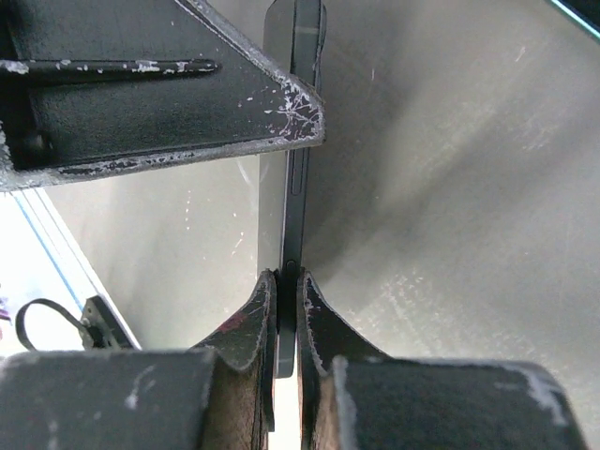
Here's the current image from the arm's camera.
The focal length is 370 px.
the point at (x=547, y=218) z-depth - 12.7 cm
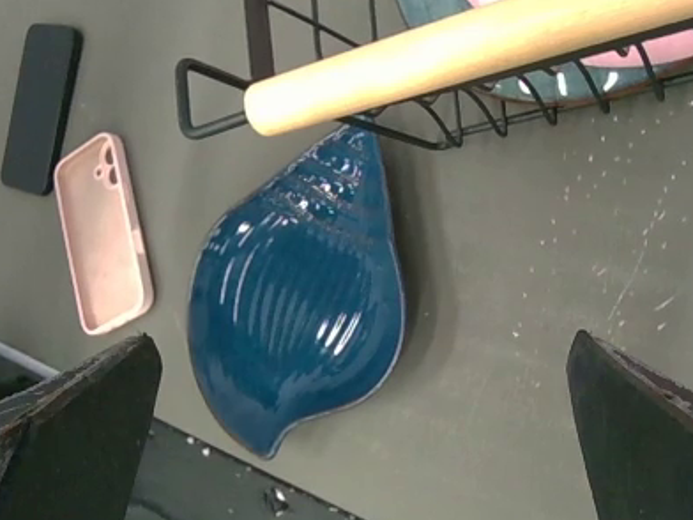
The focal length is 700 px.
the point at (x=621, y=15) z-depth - 16.6 cm
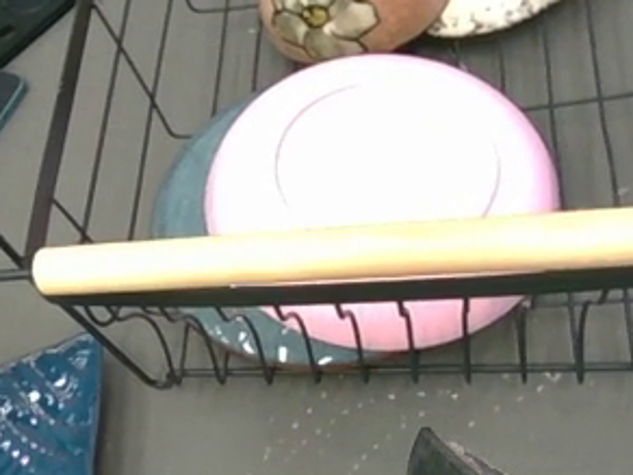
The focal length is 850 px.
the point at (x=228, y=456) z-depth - 47.0 cm
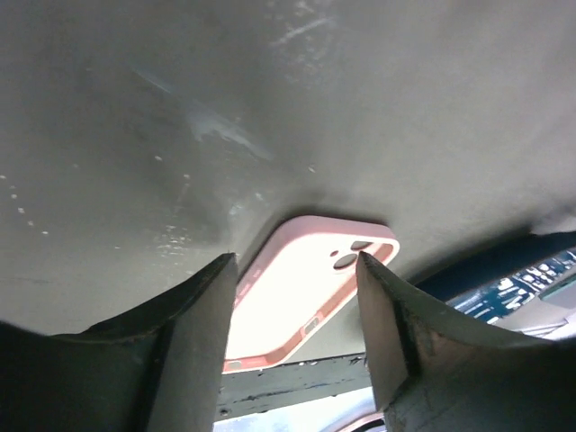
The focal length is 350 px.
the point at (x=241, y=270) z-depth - 17.8 cm
